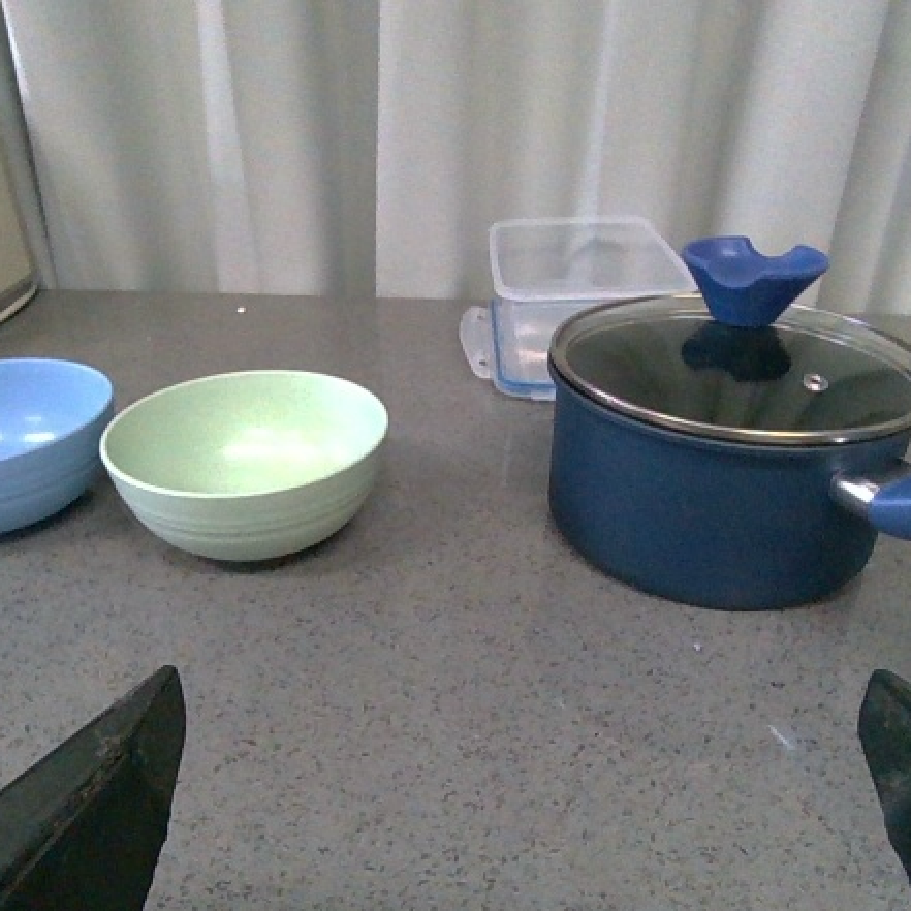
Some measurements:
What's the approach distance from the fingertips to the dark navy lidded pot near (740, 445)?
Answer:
about 20.5 centimeters
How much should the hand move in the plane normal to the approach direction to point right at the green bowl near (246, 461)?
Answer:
11.4 centimeters to the left, 13.4 centimeters down
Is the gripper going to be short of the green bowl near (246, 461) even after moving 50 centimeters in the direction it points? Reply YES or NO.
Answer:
NO
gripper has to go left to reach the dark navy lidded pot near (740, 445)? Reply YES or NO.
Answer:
NO
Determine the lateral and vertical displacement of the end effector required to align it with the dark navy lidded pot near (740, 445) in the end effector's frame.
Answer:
10.5 centimeters to the right, 6.6 centimeters down
